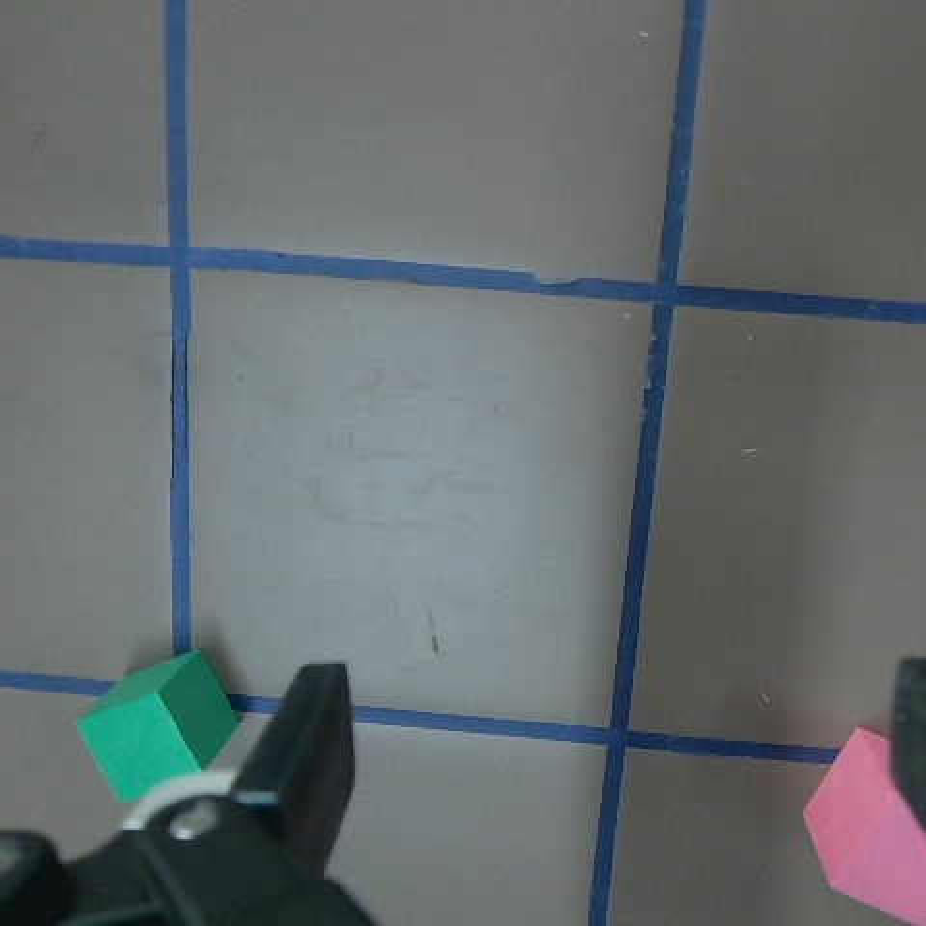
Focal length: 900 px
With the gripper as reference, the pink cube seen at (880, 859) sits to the right.
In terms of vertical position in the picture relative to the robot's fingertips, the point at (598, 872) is further down.
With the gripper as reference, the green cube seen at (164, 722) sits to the left.
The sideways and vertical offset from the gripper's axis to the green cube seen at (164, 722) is 8 in to the left and 6 in down.
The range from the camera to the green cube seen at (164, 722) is 17 in.
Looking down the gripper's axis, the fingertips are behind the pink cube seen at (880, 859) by 9 in.
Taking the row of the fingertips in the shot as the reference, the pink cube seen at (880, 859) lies below it.
